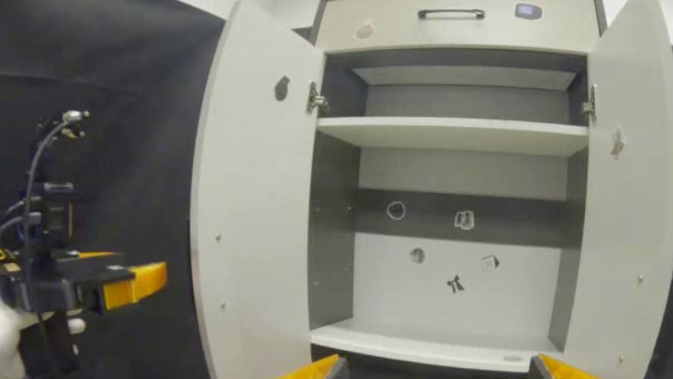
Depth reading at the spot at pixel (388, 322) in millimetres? 879 mm
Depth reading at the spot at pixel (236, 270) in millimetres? 463 mm
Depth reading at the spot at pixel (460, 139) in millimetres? 671 mm
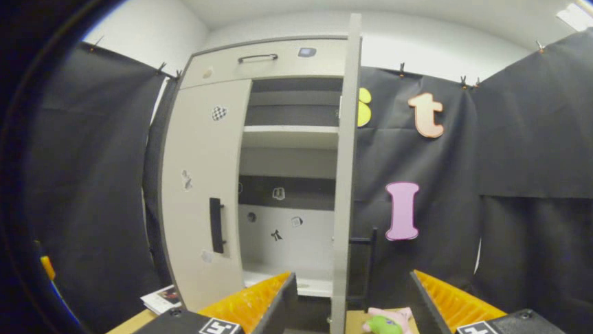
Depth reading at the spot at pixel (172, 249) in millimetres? 534 mm
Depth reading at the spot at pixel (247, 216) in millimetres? 862 mm
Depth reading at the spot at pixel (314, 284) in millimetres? 561 mm
